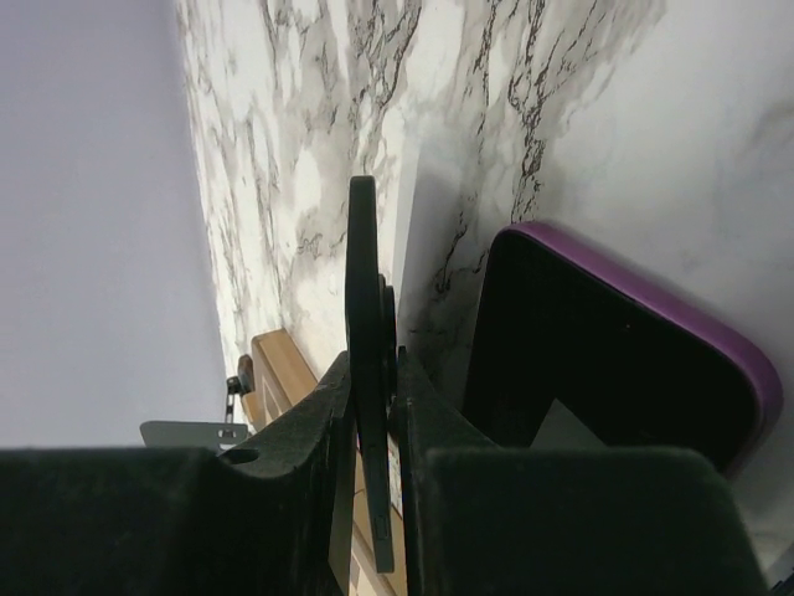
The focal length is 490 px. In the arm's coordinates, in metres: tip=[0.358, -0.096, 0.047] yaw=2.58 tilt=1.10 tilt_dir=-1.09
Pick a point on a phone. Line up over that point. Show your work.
Phone: pixel (575, 332)
Spot straight below the gripper: (467, 337)
Gap right in the image ≈ 0.050 m
Gap up in the image ≈ 0.027 m
Image right, in the arm's axes = (cos(yaw), sin(yaw)) = (cos(2.58), sin(2.58)) = (-0.846, 0.533)
Image up, in the arm's axes = (-sin(yaw), cos(yaw)) = (-0.533, -0.846)
Move = gap right × image right + gap up × image up = 0.050 × (-0.846, 0.533) + 0.027 × (-0.533, -0.846) = (-0.057, 0.004) m
Goal = tip + move = (0.358, -0.096) + (-0.057, 0.004) = (0.301, -0.092) m
Distance to move = √((-0.057)² + 0.004²) = 0.057 m
Already lined up (within 0.02 m)? 0.057 ≥ 0.02, so no
